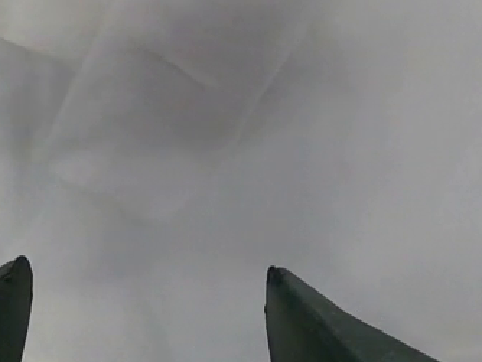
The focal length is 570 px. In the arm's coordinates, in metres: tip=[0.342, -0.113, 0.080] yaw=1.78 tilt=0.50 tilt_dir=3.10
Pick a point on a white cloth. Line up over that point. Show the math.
White cloth: pixel (160, 78)
Where the gripper would land: (130, 184)
Gap right in the image ~ 0.011 m
Gap up in the image ~ 0.041 m
Image right, in the arm's axes = (cos(yaw), sin(yaw)) = (cos(1.78), sin(1.78)) = (-0.208, 0.978)
Image up, in the arm's axes = (-sin(yaw), cos(yaw)) = (-0.978, -0.208)
Move = gap right * image right + gap up * image up = 0.011 * (-0.208, 0.978) + 0.041 * (-0.978, -0.208) = (-0.042, 0.002) m
Goal = tip + move = (0.342, -0.113) + (-0.042, 0.002) = (0.300, -0.111) m
Distance to move = sqrt((-0.042)**2 + 0.002**2) = 0.042 m
Already lined up (within 0.02 m)? 0.042 >= 0.02, so no
